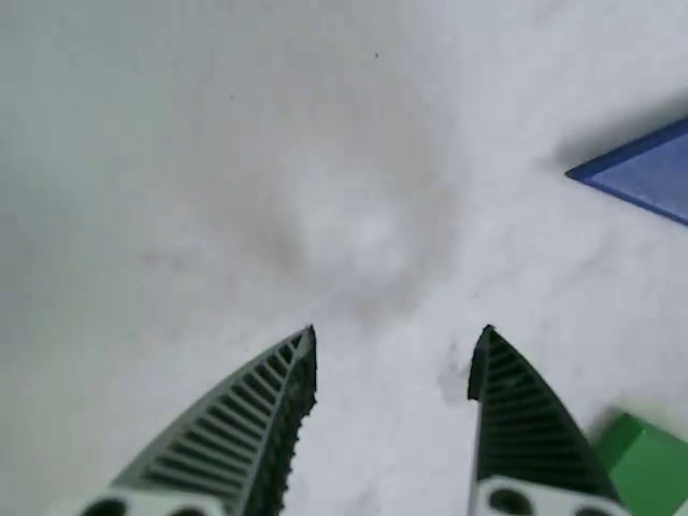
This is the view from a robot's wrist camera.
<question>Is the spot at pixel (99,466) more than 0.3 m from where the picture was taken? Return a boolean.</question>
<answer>False</answer>
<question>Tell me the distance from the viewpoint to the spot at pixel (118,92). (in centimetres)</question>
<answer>11.9 cm</answer>
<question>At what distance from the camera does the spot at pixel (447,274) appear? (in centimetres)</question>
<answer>13.8 cm</answer>
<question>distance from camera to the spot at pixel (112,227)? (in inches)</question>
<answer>5.1 in</answer>
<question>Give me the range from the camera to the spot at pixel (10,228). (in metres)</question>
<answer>0.129 m</answer>
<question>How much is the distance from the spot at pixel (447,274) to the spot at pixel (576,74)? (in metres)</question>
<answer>0.060 m</answer>
